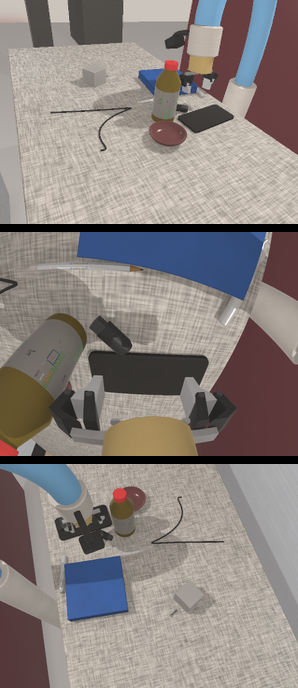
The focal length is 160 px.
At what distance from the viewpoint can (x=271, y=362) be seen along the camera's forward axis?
1.335 feet

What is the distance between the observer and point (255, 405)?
441 mm

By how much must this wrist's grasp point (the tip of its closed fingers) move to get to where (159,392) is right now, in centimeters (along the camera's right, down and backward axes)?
(2.0, 3.3, -8.9)

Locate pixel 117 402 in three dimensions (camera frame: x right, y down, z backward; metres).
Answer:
(-0.050, 0.097, -0.240)

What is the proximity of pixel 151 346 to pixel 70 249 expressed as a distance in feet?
0.431

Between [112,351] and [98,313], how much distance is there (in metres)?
0.048

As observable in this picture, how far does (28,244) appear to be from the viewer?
0.327 ft

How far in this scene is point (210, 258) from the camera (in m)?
0.098

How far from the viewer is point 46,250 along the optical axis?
10.7cm

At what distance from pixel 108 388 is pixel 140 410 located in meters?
0.085

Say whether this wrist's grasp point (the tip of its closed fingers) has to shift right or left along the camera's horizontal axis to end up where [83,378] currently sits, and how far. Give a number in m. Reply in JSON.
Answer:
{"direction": "left", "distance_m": 0.090}

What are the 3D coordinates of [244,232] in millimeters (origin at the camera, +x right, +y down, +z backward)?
(76, -84, -83)

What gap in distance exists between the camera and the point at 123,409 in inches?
9.94

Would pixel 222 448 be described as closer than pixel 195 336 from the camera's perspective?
No

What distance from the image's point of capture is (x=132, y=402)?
0.779 ft

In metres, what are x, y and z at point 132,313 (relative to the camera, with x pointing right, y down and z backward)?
(-0.016, -0.031, -0.151)

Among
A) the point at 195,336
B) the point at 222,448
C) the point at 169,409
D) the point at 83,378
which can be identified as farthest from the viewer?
the point at 222,448

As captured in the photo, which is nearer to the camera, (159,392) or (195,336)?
(195,336)

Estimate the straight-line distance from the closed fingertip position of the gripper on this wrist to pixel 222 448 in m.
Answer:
0.696

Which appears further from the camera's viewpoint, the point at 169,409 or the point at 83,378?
the point at 169,409

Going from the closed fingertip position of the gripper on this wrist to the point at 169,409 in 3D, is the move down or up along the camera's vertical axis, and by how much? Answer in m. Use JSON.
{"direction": "down", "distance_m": 0.079}

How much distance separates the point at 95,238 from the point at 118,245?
17 millimetres

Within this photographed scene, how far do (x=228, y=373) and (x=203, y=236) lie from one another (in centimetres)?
69.4

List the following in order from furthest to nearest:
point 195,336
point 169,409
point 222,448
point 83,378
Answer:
point 222,448
point 169,409
point 83,378
point 195,336

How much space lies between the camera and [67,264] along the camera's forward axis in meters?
0.113

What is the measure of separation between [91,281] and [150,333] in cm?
8.0

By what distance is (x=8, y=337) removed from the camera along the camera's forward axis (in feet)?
0.531
